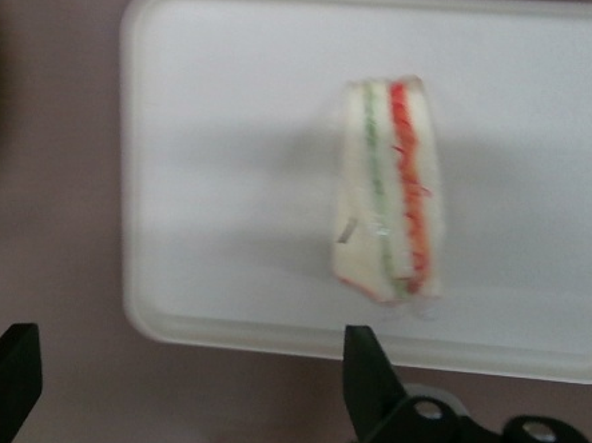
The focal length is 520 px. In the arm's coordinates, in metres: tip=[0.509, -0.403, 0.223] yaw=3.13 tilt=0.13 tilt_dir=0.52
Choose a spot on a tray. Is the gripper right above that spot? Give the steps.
Tray: at (231, 174)
Where the gripper would land: (249, 170)
Gap right in the picture ≈ -0.013 m
Gap up in the picture ≈ -0.003 m
Picture right, in the arm's axes = (cos(yaw), sin(yaw)) = (cos(3.13), sin(3.13)) = (-1.000, 0.012)
Picture up, in the arm's axes = (-sin(yaw), cos(yaw)) = (-0.012, -1.000)
Move = gap right × picture right + gap up × picture up = -0.013 × (-1.000, 0.012) + (-0.003) × (-0.012, -1.000) = (0.013, 0.003) m
New position = tip + move = (0.509, -0.403) + (0.013, 0.003) = (0.522, -0.400) m
Length of the move = √(0.013² + 0.003²) = 0.013 m
Lined up (within 0.02 m)? 0.013 < 0.02, so yes
